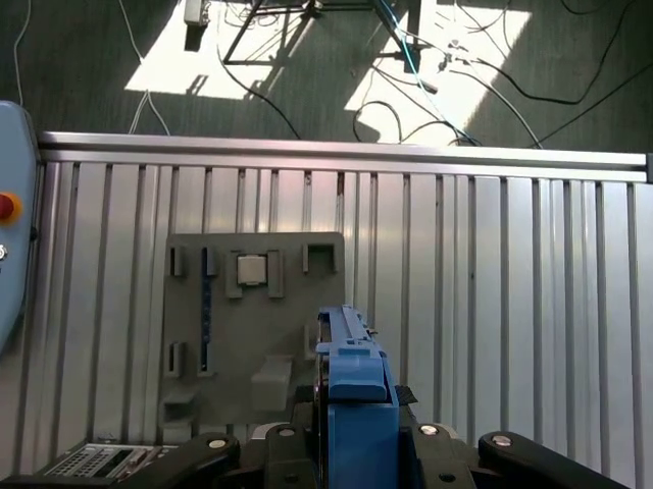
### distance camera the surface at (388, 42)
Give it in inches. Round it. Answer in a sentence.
The depth of the surface at (388, 42) is 54 in.

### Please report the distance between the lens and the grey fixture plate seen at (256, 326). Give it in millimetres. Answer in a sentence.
Measured from the camera, the grey fixture plate seen at (256, 326) is 463 mm away.

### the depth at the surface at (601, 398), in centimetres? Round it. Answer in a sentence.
The surface at (601, 398) sits 48 cm from the camera.

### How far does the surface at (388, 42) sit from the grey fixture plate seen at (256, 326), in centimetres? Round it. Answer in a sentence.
The 3D distance between the grey fixture plate seen at (256, 326) and the surface at (388, 42) comes to 126 cm.

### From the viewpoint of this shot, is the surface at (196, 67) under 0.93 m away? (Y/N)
N.

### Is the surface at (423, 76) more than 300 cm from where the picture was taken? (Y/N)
N.

